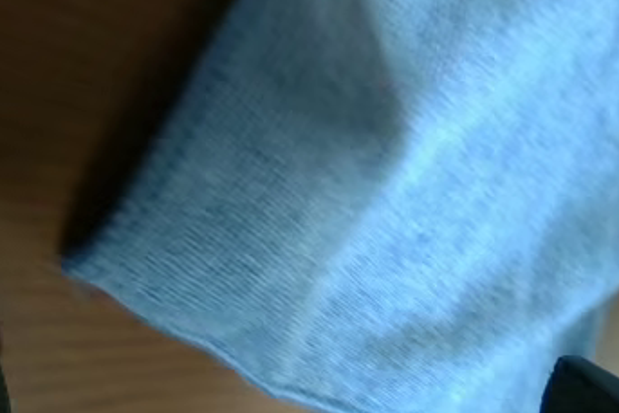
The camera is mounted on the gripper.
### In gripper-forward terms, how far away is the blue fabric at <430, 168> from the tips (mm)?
86

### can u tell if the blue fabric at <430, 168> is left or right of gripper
right

